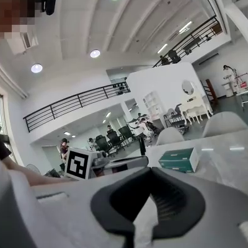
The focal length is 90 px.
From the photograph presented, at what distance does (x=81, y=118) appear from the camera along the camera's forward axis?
5101 mm

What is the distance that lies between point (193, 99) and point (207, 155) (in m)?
3.184

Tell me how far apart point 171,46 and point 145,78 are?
5.009 meters

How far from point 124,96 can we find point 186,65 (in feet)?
13.193

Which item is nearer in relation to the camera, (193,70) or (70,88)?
(193,70)

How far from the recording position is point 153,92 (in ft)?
14.086

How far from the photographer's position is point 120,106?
6295 millimetres

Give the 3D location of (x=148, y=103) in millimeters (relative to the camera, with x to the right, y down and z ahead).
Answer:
(1290, -1133, 4848)

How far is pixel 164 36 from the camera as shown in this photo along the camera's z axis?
5.124 m

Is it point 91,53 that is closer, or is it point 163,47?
point 91,53

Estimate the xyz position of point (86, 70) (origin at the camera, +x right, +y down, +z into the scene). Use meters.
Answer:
(-2.512, -3.234, 5.417)

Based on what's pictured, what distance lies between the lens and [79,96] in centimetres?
516.2

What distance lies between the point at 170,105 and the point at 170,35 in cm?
634.8

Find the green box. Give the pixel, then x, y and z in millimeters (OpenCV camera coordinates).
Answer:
[178,159], at (224, 154, 335)

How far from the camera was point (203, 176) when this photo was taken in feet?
0.806

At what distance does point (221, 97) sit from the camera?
10.106 ft

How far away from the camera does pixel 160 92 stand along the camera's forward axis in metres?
3.980

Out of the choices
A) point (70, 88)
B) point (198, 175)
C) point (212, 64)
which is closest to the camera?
point (198, 175)
